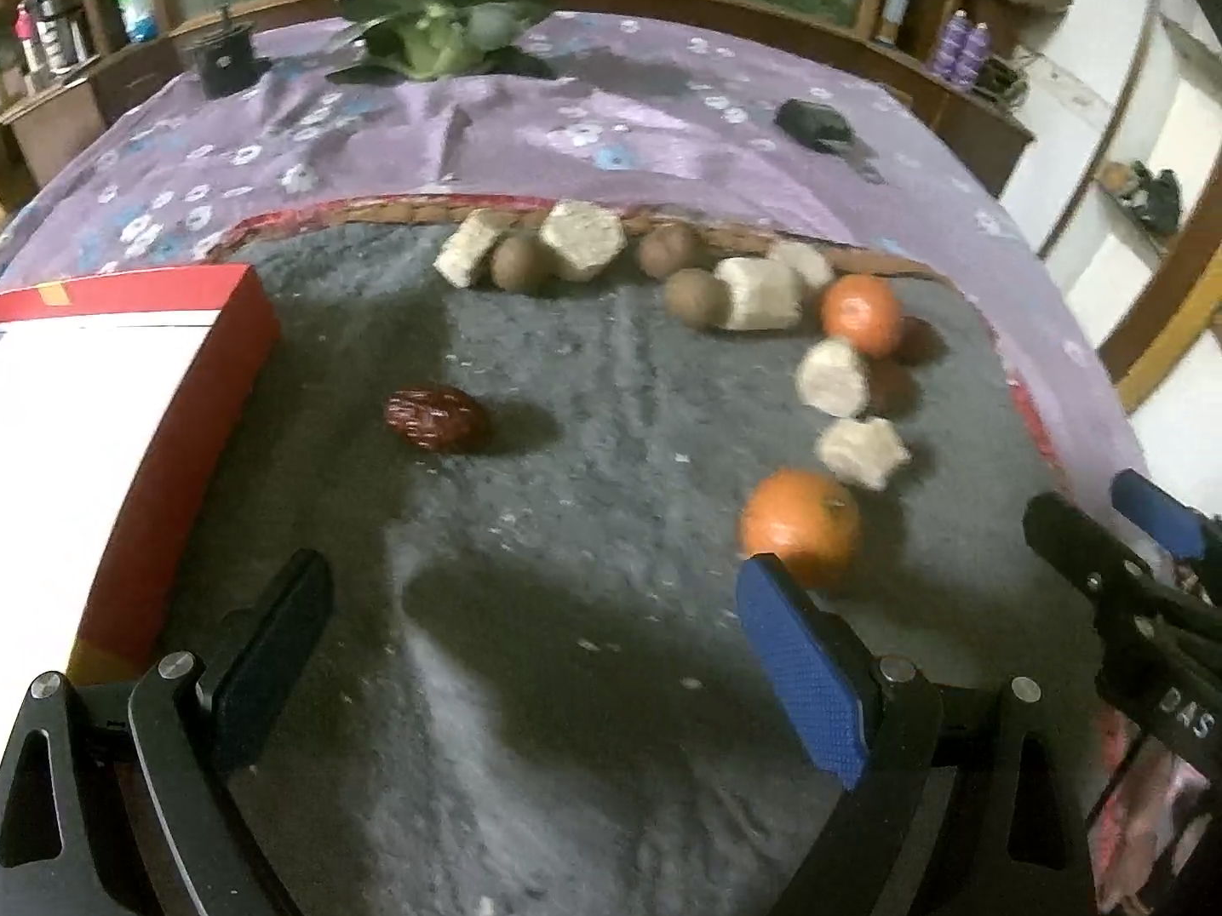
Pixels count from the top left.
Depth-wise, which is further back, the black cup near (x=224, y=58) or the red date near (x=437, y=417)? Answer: the black cup
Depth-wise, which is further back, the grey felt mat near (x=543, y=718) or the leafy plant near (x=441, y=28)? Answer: the leafy plant
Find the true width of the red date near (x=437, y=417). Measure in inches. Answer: 0.7 inches
